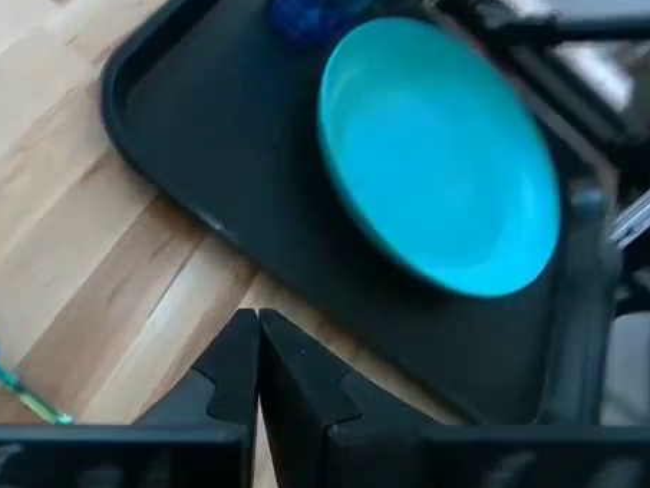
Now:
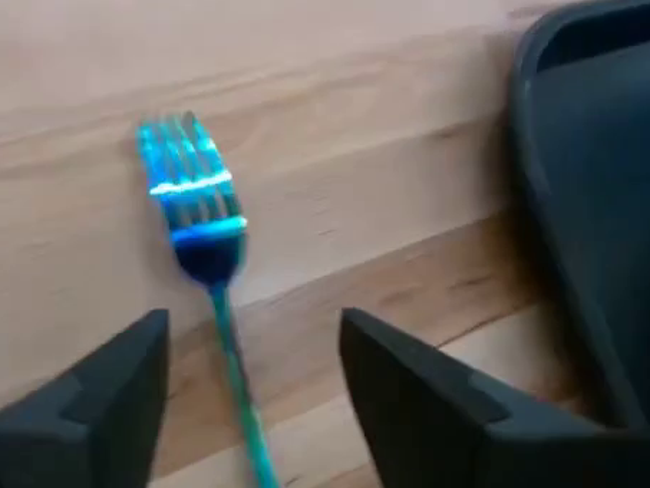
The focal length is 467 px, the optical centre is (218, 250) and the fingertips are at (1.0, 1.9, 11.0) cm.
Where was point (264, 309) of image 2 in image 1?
[37, 351]
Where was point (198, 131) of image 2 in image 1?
out of view
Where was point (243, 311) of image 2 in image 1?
[22, 364]
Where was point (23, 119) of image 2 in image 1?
out of view
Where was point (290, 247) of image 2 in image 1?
[30, 306]
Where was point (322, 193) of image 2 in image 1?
[31, 260]
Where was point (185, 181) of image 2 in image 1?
out of view
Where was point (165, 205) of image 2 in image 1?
out of view
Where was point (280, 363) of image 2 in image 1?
[68, 375]
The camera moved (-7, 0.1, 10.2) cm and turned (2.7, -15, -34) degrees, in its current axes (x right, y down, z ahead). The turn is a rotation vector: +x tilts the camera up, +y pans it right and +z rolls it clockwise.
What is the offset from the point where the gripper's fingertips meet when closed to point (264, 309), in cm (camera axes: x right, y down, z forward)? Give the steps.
Match in image 1: (37, 351)
Lens distortion: small
Without the rotation = (37, 351) rotated by (-2.7, 15, 34) degrees = (131, 288)
Parallax in x = 131 - 264 = -133 px
Pixels from centre = 131 - 218 = -87 px
Depth = (focal length * move right - pixels from centre * move ahead) / parallax = (467 * (-7) - (-87) * 10.2) / (-133) = (-3269 - (-887.4)) / (-133) = -2381.6 / (-133) = 17.9 cm
Right of the camera = (x - centre x) * depth / focal length = (264 - 218) * 17.9 / 467 = 1.8 cm
Down from the camera = (y - centre y) * depth / focal length = (309 - 250) * 17.9 / 467 = 2.3 cm
Offset = (right, down, depth) - fingertips = (1.8, 2.3, 17.9) - (1.0, 1.9, 11.0) = (0.8, 0.4, 6.9) cm
Between the fingers? no
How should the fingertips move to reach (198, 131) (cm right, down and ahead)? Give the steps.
Match in image 1: out of view, so can't triangulate
Estimated depth ~ 16.8 cm
Right of the camera = (x - centre x) * depth / focal length = (198 - 218) * 16.8 / 467 = -0.7 cm
Down from the camera = (y - centre y) * depth / focal length = (131 - 250) * 16.8 / 467 = -4.3 cm
Offset = (right, down, depth) - fingertips = (-0.7, -4.3, 16.8) - (1.0, 1.9, 11.0) = (-1.7, -6.2, 5.8) cm
Between the fingers? no
